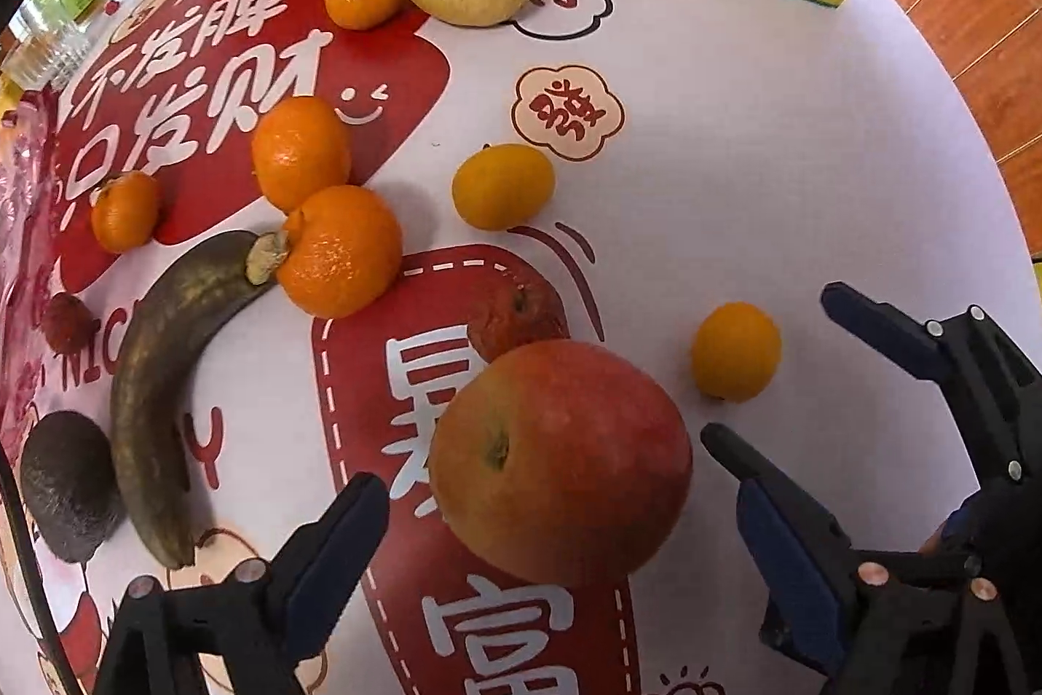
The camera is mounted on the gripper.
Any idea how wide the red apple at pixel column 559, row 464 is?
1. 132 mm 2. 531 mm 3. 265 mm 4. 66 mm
4. 66 mm
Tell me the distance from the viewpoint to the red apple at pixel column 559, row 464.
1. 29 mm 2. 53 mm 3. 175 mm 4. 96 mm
4. 96 mm
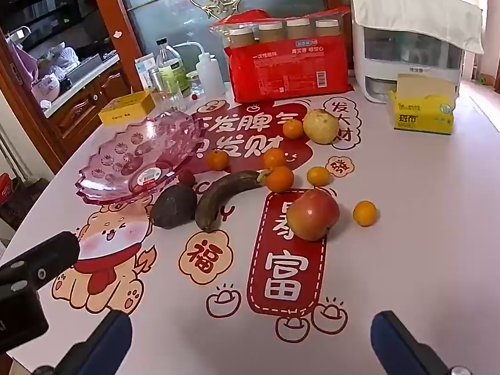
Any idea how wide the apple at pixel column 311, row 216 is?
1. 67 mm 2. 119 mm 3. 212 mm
1. 67 mm
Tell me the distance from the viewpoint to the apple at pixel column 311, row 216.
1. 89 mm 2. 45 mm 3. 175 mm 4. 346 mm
4. 346 mm
